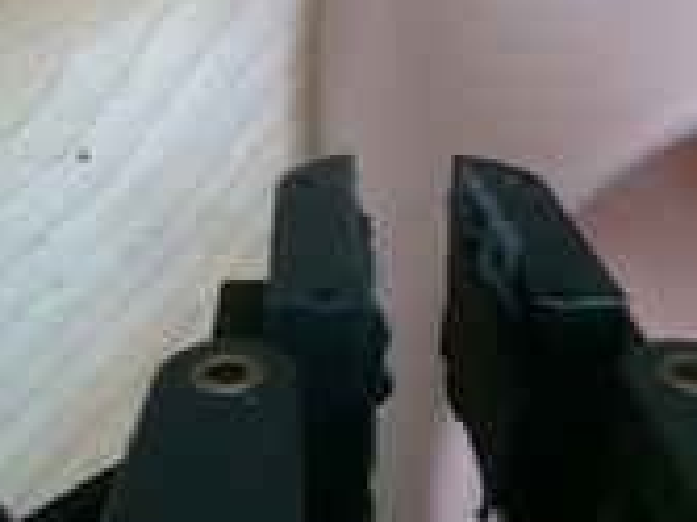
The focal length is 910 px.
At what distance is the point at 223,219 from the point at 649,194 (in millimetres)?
90

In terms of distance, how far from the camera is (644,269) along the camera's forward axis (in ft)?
0.639

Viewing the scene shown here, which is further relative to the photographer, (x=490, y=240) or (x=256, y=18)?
(x=256, y=18)

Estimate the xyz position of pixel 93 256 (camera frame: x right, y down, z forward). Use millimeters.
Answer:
(-46, -1, 161)

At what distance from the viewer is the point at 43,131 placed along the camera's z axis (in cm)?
16.5

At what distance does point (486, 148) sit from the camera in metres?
0.135

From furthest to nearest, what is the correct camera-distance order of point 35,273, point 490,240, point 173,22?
point 173,22, point 35,273, point 490,240

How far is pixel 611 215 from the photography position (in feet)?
0.630

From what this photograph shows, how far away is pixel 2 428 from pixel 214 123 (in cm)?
6.9

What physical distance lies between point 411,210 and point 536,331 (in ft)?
0.240

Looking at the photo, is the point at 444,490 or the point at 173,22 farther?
the point at 173,22

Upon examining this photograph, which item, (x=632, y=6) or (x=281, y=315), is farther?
(x=632, y=6)

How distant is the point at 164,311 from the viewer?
163 millimetres

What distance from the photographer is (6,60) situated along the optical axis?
0.167 metres

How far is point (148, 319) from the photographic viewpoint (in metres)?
0.161

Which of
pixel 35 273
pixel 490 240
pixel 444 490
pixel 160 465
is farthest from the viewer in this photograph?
pixel 35 273

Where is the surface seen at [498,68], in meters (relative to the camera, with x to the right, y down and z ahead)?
(0.022, -0.029, 0.137)

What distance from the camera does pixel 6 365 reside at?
0.152m

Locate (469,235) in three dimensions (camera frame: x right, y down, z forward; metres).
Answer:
(0.012, -0.003, 0.093)

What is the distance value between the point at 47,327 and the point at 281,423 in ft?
0.326

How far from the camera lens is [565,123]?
0.393 ft

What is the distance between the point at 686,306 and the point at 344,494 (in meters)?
0.134

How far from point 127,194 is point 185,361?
0.099 meters
